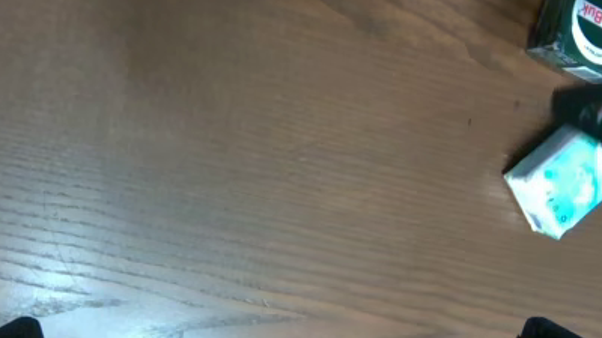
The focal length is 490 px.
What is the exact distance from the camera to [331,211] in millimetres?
306

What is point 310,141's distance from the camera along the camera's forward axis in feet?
0.97

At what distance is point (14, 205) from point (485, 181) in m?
0.29

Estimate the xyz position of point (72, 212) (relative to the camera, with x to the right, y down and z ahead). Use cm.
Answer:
(-12.4, 2.4, 25.8)

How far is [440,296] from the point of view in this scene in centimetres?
34.0

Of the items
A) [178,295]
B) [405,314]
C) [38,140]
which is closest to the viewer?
[38,140]

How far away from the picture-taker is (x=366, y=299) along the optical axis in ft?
1.06

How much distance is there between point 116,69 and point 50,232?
0.09 meters

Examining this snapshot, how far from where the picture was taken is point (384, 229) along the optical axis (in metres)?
0.32

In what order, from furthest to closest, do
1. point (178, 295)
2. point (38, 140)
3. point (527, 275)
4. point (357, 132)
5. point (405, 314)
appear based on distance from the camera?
point (527, 275) > point (405, 314) > point (357, 132) > point (178, 295) > point (38, 140)

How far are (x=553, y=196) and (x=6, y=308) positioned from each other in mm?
334

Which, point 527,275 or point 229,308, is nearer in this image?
point 229,308

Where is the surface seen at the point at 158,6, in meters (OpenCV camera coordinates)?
(-0.076, -0.087, 0.258)

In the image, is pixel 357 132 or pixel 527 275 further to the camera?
pixel 527 275

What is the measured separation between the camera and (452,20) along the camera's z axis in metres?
0.32

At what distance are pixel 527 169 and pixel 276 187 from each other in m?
0.17

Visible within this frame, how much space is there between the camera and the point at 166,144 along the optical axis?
0.882ft

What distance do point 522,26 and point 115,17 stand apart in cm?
25.8

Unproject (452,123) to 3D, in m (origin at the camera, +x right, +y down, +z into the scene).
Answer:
(0.098, -0.029, 0.325)

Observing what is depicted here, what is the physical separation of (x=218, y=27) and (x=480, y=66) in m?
0.17

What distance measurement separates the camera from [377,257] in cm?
32.1

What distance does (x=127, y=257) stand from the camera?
270 millimetres

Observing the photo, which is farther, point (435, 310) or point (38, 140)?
point (435, 310)
